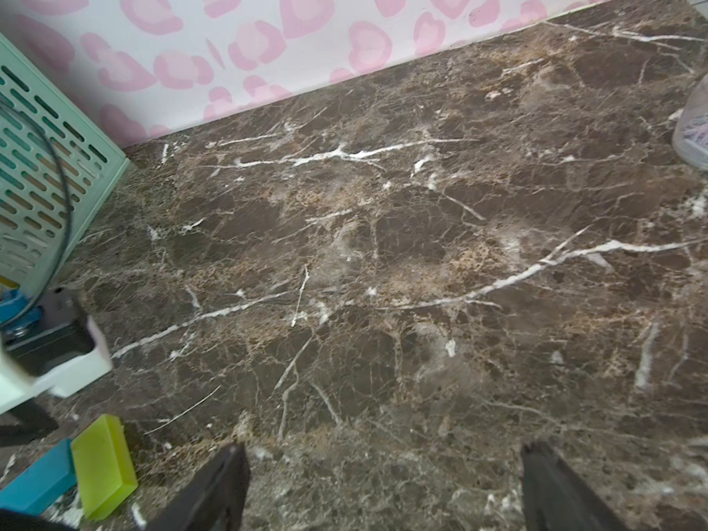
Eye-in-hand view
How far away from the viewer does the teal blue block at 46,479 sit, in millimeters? approx. 270 millimeters
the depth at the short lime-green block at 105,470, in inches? approx. 10.2 inches
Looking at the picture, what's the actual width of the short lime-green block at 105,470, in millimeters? approx. 41 millimeters
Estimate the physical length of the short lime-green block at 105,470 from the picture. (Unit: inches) approx. 2.5 inches
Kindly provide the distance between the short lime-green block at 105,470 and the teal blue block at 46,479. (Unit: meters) approx. 0.054 meters
